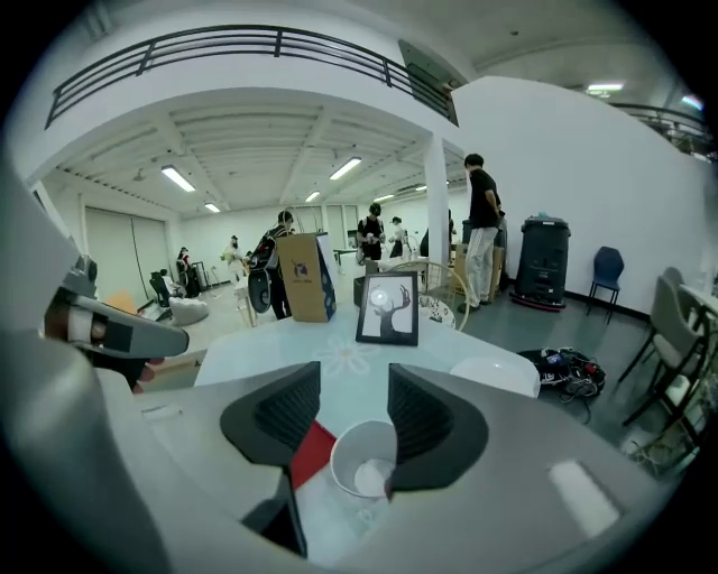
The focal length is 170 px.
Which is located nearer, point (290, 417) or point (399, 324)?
point (290, 417)

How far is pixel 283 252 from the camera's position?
457 mm

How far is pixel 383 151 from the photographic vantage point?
2.893 metres

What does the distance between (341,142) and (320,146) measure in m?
0.375

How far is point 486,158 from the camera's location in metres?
1.894

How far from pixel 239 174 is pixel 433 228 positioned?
3.921m

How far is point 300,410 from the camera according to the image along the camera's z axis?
83mm

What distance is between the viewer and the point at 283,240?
44.4 centimetres

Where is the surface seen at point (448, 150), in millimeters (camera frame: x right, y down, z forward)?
(1578, -2301, 2288)

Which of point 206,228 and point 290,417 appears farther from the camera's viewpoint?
point 206,228

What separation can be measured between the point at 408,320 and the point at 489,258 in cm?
182.5

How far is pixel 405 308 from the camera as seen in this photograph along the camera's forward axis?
40.6cm

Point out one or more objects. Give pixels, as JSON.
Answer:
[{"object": "red tray", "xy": [312, 453]}, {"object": "white cup", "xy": [362, 462]}]

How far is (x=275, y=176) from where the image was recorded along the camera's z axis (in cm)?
334.9

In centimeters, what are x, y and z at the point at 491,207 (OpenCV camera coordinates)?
(129.3, -72.4, 129.7)

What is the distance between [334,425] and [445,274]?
2.666m

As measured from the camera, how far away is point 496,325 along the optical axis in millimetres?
1335

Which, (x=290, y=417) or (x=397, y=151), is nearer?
(x=290, y=417)
